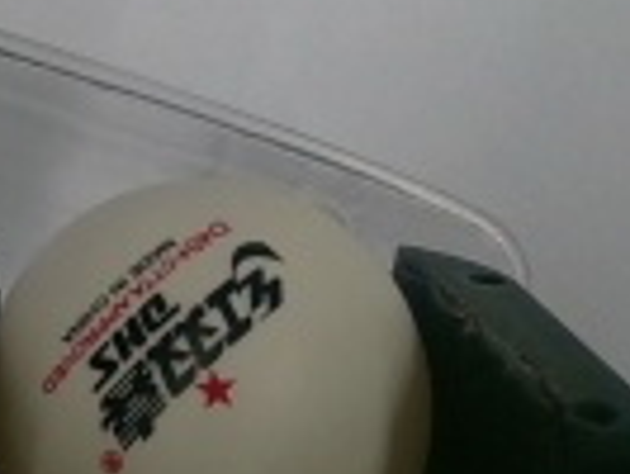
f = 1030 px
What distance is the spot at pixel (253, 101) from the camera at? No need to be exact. 8 in
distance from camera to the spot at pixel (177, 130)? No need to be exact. 8 in
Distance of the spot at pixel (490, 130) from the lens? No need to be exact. 9 in
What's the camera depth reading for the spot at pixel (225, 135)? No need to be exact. 8 in
